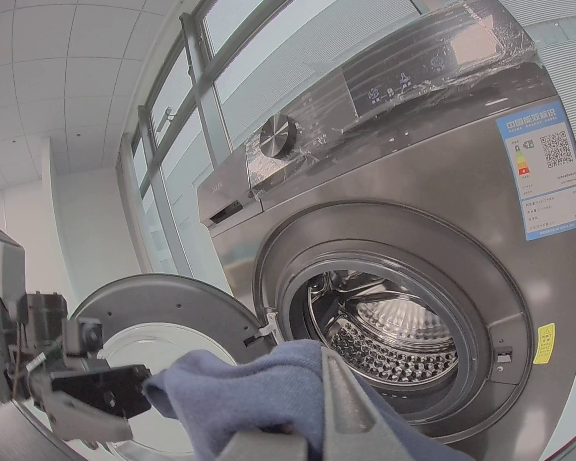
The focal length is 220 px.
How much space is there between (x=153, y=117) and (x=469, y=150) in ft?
10.961

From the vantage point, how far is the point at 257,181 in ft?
1.037

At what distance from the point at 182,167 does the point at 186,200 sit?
0.350 meters

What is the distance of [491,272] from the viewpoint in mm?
154

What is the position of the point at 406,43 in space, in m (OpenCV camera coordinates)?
(0.109, -0.182, 0.150)

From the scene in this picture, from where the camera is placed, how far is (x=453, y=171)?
0.158m

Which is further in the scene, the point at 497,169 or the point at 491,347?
the point at 491,347

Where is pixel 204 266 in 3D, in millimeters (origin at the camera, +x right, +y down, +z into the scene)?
(-926, 395, 2328)

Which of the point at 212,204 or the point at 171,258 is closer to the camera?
the point at 212,204

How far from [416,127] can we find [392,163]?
4.2 cm

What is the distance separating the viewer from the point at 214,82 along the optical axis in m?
1.562

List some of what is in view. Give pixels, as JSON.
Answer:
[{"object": "fabric", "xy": [259, 391]}]

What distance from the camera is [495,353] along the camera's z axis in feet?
0.516

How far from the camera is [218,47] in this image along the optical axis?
1420 mm

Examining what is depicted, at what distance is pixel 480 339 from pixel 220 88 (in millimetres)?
2004

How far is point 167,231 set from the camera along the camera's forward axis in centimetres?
254.1

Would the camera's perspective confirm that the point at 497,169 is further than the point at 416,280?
No

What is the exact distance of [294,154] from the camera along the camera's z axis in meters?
0.262
